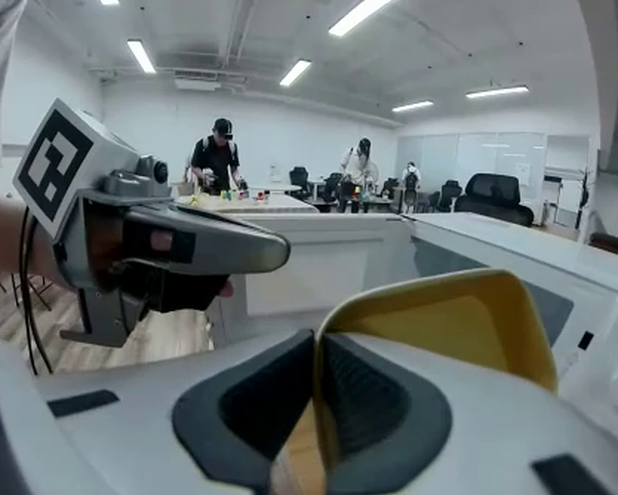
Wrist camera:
Input: What's the z-distance of the point at (319, 156) from the camera?
Output: 5.1 m
Input: What's the depth to the point at (474, 86)?
Output: 3.3 m
Input: Who's farther from the camera here, the container at pixel (467, 317) or the point at (457, 68)?
Output: the point at (457, 68)
Input: Say the depth of the point at (500, 60).
Output: 2.2 m
Input: Looking at this photo, is the point at (415, 387) or the point at (234, 193) farther from where the picture was taken?
Output: the point at (234, 193)
Input: Need depth of the point at (429, 209) from the camera.
Output: 4.7 m
